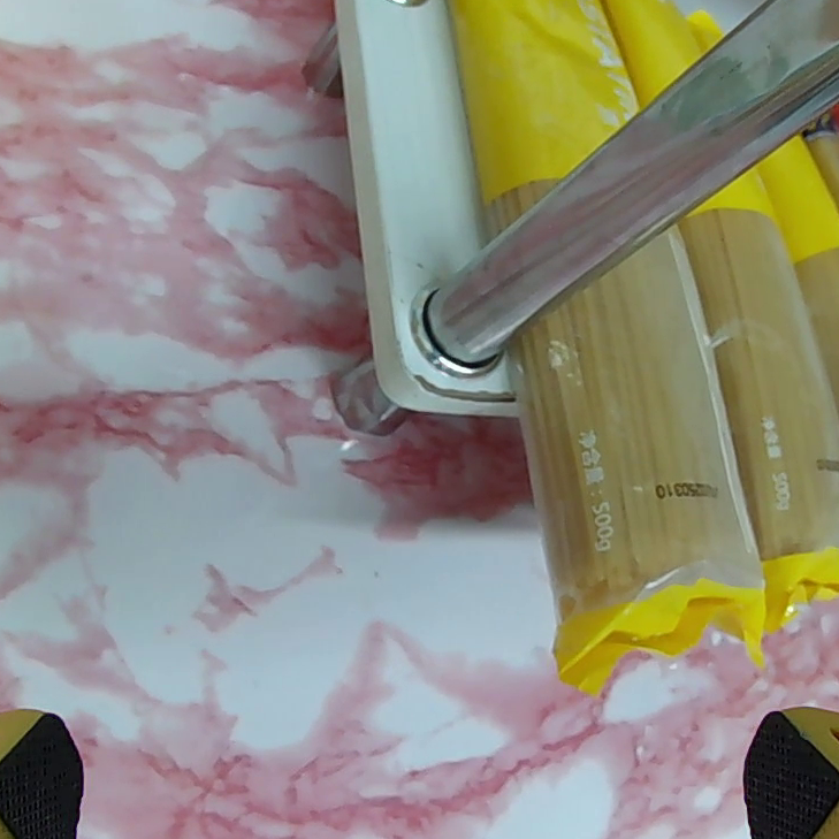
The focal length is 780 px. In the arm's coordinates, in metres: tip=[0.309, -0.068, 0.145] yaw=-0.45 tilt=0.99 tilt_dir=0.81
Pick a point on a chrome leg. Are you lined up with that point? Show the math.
Chrome leg: pixel (729, 124)
Spot straight below the gripper: (162, 730)
Gap right in the image ≈ 0.048 m
Gap up in the image ≈ 0.093 m
Image right, in the arm's axes = (cos(yaw), sin(yaw)) = (cos(-0.45), sin(-0.45)) = (0.900, -0.435)
Image up, in the arm's axes = (-sin(yaw), cos(yaw)) = (0.435, 0.900)
Move = gap right × image right + gap up × image up = 0.048 × (0.900, -0.435) + 0.093 × (0.435, 0.900) = (0.084, 0.063) m
New position = tip + move = (0.309, -0.068) + (0.084, 0.063) = (0.393, -0.005) m
Length of the move = √(0.084² + 0.063²) = 0.105 m
Lined up (within 0.02 m)? 0.105 ≥ 0.02, so no
